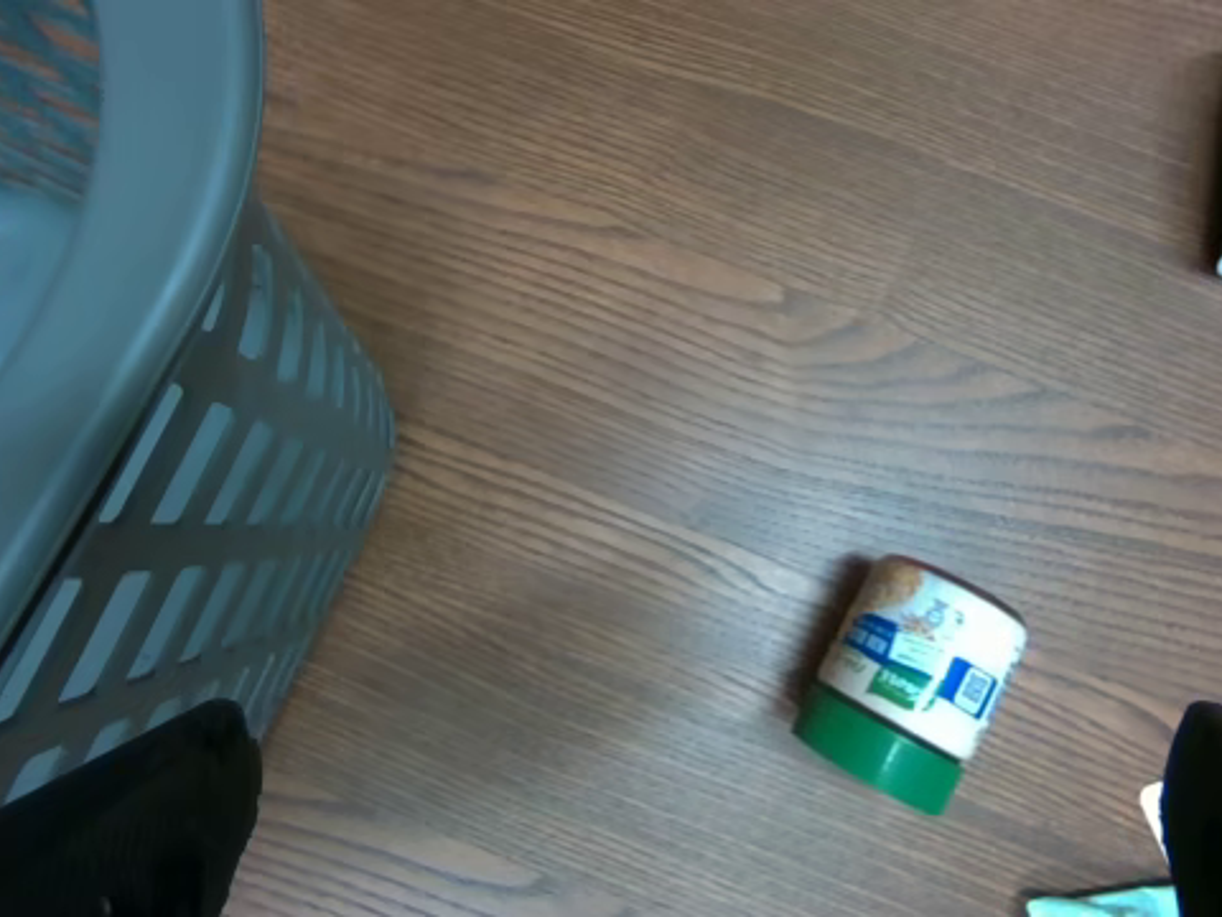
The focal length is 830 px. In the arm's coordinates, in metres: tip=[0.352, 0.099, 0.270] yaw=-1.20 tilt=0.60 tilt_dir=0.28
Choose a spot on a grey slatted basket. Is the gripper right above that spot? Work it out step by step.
Grey slatted basket: pixel (123, 416)
Spot straight below the gripper: (629, 620)
Offset right in the picture ≈ -0.066 m
Offset up in the picture ≈ 0.038 m
Picture right, in the arm's axes = (cos(yaw), sin(yaw)) = (cos(-1.20), sin(-1.20)) = (0.362, -0.932)
Picture up, in the arm's axes = (-sin(yaw), cos(yaw)) = (0.932, 0.362)
Move = offset right * picture right + offset up * picture up = -0.066 * (0.362, -0.932) + 0.038 * (0.932, 0.362) = (0.012, 0.075) m
New position = tip + move = (0.352, 0.099) + (0.012, 0.075) = (0.364, 0.174) m
Distance to move = sqrt(0.012^2 + 0.075^2) = 0.076 m
Lined up (within 0.02 m)? 0.076 >= 0.02, so no
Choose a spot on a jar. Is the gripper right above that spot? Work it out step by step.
Jar: pixel (927, 650)
Spot straight below the gripper: (629, 620)
Offset right in the picture ≈ 0.110 m
Offset up in the picture ≈ -0.007 m
Picture right, in the arm's axes = (cos(yaw), sin(yaw)) = (cos(-1.20), sin(-1.20)) = (0.362, -0.932)
Picture up, in the arm's axes = (-sin(yaw), cos(yaw)) = (0.932, 0.362)
Move = offset right * picture right + offset up * picture up = 0.110 * (0.362, -0.932) + (-0.007) * (0.932, 0.362) = (0.033, -0.105) m
New position = tip + move = (0.352, 0.099) + (0.033, -0.105) = (0.385, -0.006) m
Distance to move = sqrt(0.033^2 + (-0.105)^2) = 0.110 m
Lined up (within 0.02 m)? 0.110 >= 0.02, so no
